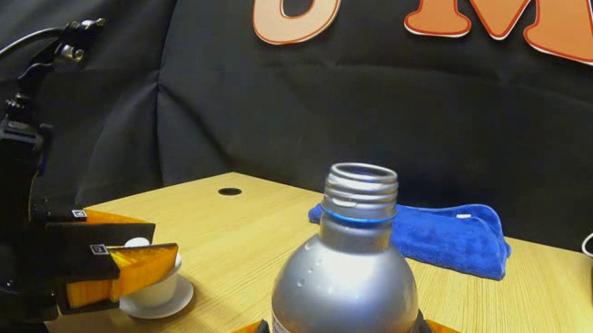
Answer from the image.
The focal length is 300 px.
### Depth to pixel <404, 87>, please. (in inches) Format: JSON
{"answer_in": 18.1}

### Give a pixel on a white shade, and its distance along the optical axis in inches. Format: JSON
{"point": null, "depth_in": null}

